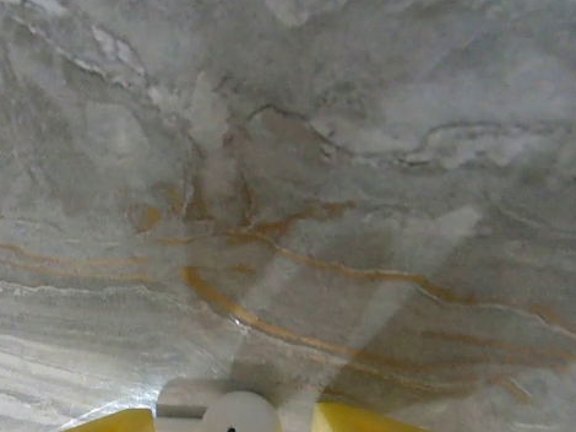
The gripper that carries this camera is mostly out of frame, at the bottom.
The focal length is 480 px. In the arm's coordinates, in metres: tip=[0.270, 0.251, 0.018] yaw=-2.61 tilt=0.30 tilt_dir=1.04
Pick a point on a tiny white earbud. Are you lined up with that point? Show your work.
Tiny white earbud: at (242, 424)
Spot straight below the gripper: (233, 428)
Gap right in the picture ≈ 0.003 m
Gap up in the picture ≈ 0.004 m
Picture right, in the arm's axes = (cos(yaw), sin(yaw)) = (cos(-2.61), sin(-2.61)) = (-0.862, -0.507)
Picture up, in the arm's axes = (-sin(yaw), cos(yaw)) = (0.507, -0.862)
Move = gap right * picture right + gap up * picture up = 0.003 * (-0.862, -0.507) + 0.004 * (0.507, -0.862) = (-0.001, -0.005) m
Goal = tip + move = (0.270, 0.251) + (-0.001, -0.005) = (0.269, 0.246) m
Distance to move = sqrt((-0.001)^2 + (-0.005)^2) = 0.005 m
Lined up (within 0.02 m)? 0.005 < 0.02, so yes
